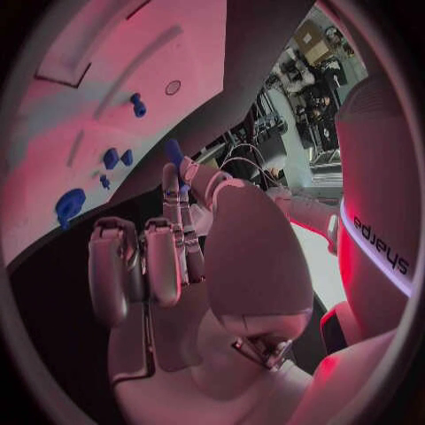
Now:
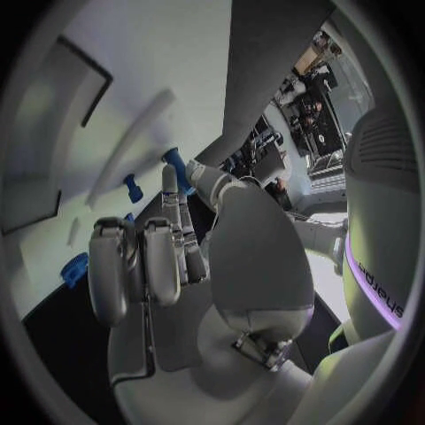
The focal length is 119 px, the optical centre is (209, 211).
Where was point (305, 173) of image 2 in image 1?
[307, 165]
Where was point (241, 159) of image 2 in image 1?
[242, 137]
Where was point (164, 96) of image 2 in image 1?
[173, 31]
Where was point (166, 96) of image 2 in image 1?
[176, 30]
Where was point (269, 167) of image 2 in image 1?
[271, 151]
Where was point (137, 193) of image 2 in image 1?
[141, 106]
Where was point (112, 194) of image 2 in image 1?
[117, 111]
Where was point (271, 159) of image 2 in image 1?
[273, 143]
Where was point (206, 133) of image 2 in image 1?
[207, 81]
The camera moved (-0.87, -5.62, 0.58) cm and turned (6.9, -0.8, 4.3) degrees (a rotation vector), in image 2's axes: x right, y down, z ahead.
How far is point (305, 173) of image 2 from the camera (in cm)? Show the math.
Match in image 1: (307, 165)
Lens distortion: too large to triangulate
Estimated depth ≈ 240.0 cm
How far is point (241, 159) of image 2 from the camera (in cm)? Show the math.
Match in image 1: (242, 137)
Lens distortion: too large to triangulate
Estimated depth ≈ 68.7 cm
